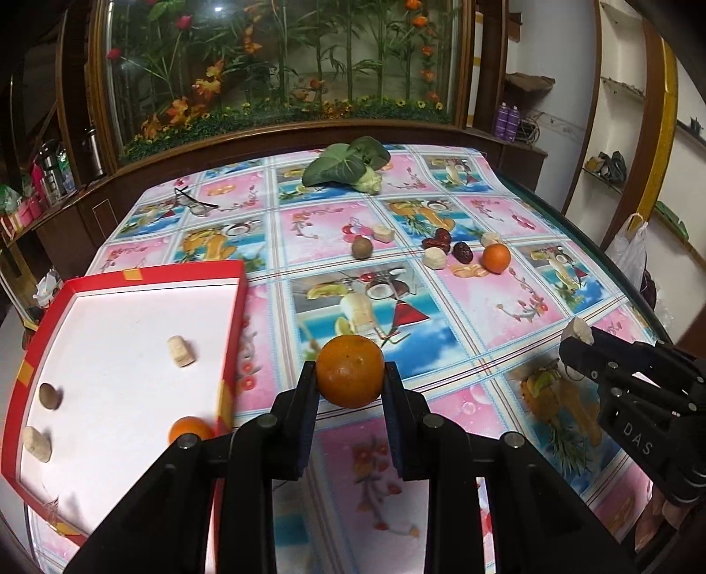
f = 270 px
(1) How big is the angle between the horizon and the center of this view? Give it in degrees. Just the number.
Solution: 43
